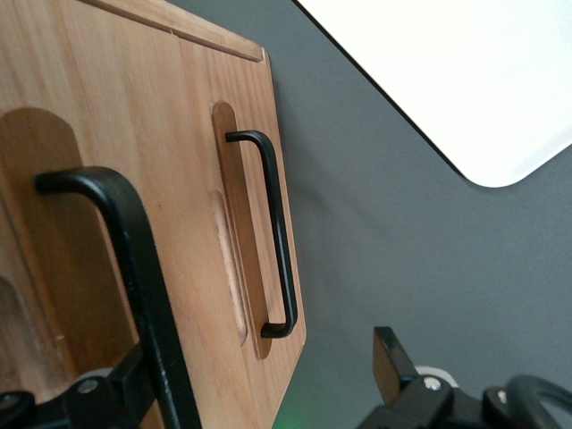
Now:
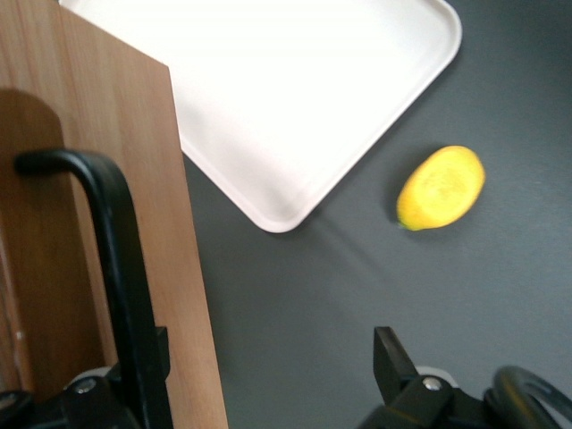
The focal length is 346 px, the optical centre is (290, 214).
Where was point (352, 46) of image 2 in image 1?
out of view
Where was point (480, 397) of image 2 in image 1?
on the gripper
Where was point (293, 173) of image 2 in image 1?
[522, 118]
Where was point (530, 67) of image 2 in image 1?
out of view
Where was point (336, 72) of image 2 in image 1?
out of view
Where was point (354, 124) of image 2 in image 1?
out of view
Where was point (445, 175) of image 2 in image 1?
out of view
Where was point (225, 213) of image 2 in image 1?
[421, 160]
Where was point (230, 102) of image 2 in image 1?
[451, 25]
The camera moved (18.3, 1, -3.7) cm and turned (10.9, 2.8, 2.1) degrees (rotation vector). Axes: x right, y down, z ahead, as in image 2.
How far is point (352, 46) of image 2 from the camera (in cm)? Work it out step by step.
In image 1: out of view, so can't triangulate
Depth ≈ 32.9 cm
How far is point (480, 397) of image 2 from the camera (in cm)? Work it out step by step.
In image 1: it moves with the camera, so can't triangulate
Depth ≈ 33.9 cm
